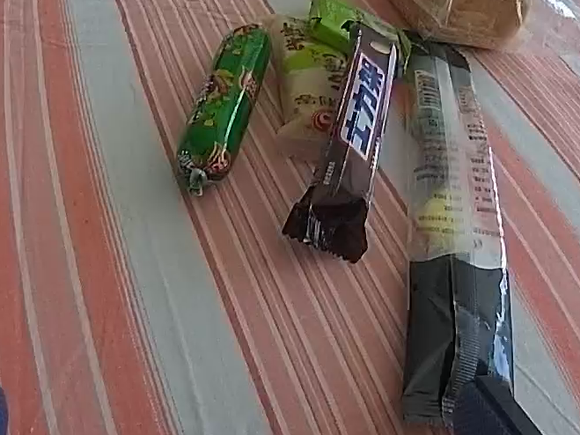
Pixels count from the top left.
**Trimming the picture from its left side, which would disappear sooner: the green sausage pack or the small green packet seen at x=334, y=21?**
the green sausage pack

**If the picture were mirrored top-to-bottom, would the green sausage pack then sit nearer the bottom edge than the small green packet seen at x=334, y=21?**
no

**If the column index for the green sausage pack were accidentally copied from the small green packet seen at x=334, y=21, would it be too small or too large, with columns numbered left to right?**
too large

